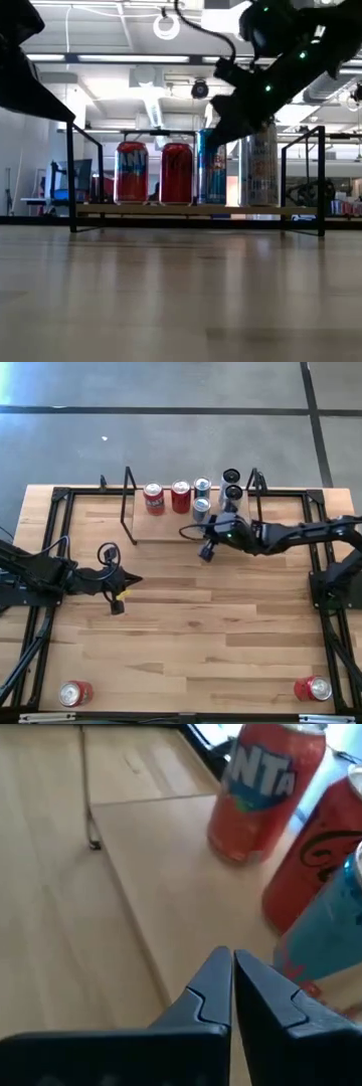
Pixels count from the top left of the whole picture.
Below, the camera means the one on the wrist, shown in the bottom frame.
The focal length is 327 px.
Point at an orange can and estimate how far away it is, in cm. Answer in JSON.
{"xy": [268, 788], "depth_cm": 23.3}
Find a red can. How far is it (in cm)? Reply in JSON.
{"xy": [343, 836], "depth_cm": 18.5}
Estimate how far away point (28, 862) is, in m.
0.299
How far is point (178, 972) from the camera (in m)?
0.222
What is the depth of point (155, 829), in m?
0.301
